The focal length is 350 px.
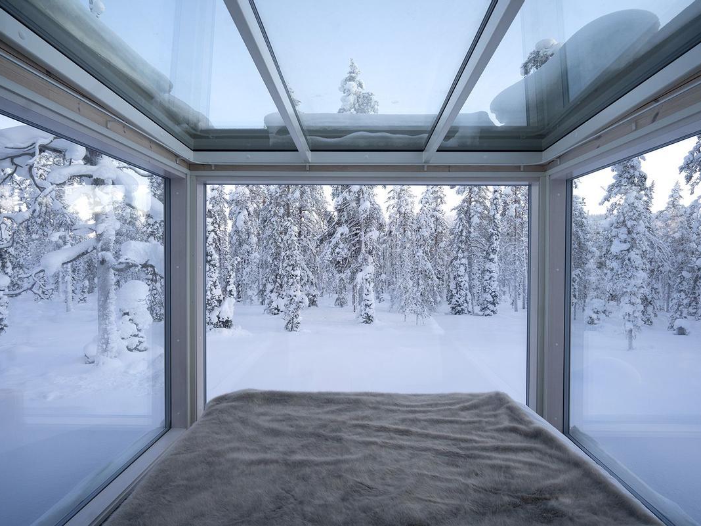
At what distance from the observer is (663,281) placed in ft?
6.69

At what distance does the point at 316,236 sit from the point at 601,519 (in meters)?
3.02

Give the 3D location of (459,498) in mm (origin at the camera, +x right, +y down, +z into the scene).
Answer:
(433, 934, 1378)

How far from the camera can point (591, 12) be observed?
1441 millimetres

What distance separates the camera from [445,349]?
3632mm

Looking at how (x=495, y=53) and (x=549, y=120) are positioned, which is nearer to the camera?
(x=495, y=53)

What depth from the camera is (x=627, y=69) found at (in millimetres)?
1711

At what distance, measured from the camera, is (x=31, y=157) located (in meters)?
1.85

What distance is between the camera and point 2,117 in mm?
1674

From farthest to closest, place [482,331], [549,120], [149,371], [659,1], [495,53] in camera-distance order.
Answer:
[482,331] → [149,371] → [549,120] → [495,53] → [659,1]

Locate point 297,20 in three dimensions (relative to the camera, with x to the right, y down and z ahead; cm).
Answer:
(-23, -106, 154)

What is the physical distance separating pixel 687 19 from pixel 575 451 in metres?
1.89

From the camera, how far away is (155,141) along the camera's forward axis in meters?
2.54

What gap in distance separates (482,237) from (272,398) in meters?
2.48

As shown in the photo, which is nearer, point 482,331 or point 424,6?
point 424,6

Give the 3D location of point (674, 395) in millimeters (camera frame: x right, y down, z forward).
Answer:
(1870, 765, 1972)

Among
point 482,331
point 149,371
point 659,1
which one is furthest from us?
point 482,331

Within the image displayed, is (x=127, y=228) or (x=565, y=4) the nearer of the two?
(x=565, y=4)

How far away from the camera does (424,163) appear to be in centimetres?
299

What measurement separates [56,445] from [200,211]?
1.98 m

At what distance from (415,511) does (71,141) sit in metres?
2.65

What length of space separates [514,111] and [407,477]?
226 centimetres

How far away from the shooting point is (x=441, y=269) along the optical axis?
357 centimetres
